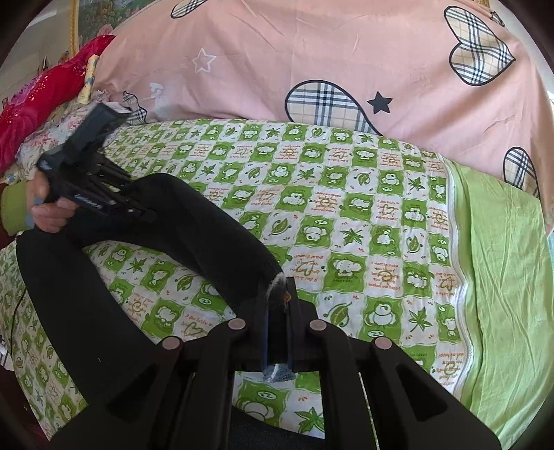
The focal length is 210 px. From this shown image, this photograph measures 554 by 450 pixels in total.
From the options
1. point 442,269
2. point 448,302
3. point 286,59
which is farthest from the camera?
point 286,59

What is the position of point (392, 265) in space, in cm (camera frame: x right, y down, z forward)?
(12.8, 4.0, 20.4)

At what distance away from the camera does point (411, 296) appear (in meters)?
0.175

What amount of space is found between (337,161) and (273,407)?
1.043 ft

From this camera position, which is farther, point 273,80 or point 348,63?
point 273,80

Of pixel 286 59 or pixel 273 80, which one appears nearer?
pixel 286 59

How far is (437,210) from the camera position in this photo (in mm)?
233

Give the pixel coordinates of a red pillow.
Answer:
(45, 97)

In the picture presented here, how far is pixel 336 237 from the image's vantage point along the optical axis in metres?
0.235

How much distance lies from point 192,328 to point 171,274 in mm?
79

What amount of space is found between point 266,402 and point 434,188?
334 mm

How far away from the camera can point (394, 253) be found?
8.39 inches

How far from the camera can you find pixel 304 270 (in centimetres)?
21.6

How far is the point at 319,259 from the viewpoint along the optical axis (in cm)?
22.1

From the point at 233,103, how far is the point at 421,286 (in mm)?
444

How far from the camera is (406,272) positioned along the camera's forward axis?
0.195 metres

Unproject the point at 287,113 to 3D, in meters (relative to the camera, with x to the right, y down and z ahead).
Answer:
(0.026, -0.225, 0.373)

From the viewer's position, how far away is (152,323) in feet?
0.610

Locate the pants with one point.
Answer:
(69, 297)

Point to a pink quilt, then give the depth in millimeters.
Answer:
(311,62), 290 millimeters
